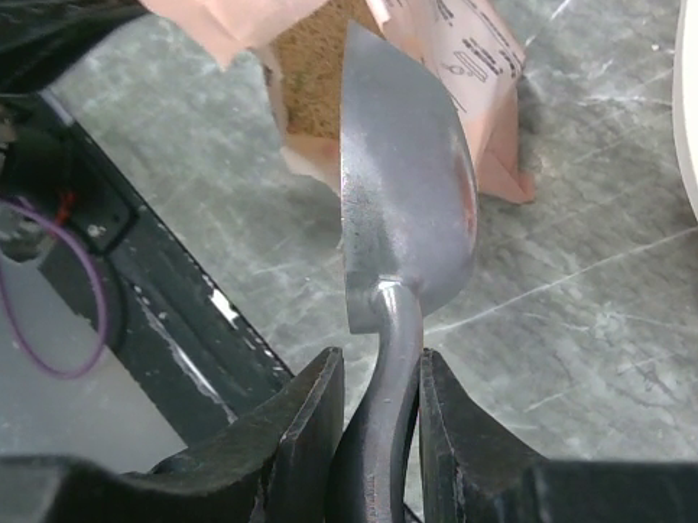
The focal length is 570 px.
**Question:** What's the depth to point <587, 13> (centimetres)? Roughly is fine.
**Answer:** around 39cm

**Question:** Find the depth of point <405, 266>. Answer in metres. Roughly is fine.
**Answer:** around 0.15m

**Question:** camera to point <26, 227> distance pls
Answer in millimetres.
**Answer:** around 561mm

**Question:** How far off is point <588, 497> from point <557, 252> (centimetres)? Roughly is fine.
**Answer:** around 39cm

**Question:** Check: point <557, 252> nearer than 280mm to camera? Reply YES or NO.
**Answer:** NO

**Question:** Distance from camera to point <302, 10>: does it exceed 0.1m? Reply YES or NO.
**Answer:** YES

